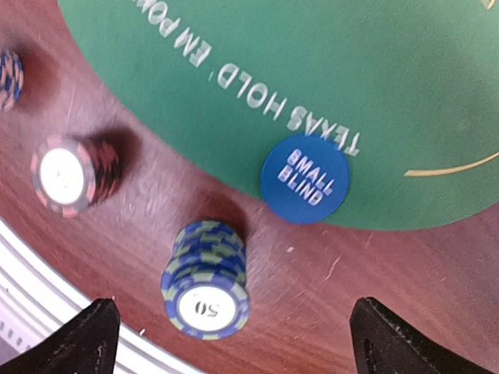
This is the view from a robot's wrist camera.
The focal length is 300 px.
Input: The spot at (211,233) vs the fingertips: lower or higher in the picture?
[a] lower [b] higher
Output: [b] higher
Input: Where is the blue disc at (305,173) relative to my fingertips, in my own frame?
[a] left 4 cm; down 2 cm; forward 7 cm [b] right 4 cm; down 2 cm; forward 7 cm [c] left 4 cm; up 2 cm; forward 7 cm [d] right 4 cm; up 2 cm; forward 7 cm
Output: [d] right 4 cm; up 2 cm; forward 7 cm
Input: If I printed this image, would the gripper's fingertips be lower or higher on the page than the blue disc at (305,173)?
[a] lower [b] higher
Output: [a] lower
